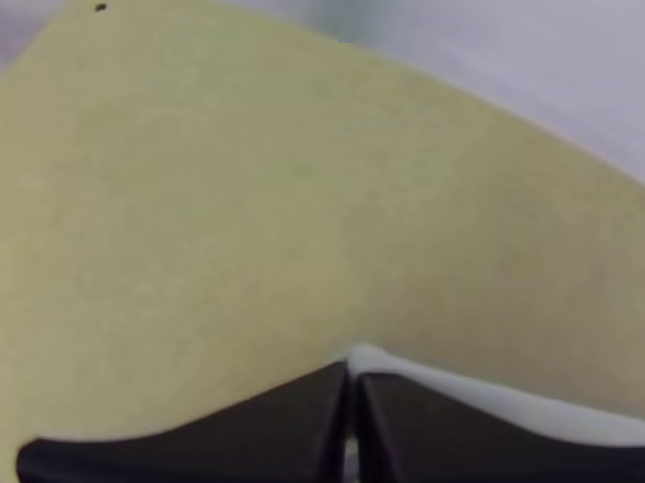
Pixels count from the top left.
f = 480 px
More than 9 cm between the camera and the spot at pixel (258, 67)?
Yep
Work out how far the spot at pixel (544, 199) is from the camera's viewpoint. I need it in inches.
8.0 in
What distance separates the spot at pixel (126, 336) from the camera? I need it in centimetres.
16.2 cm
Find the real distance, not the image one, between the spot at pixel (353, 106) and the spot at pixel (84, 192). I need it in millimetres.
123 mm
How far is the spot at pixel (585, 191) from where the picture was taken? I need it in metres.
0.208 m
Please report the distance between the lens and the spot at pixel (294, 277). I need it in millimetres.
177 mm
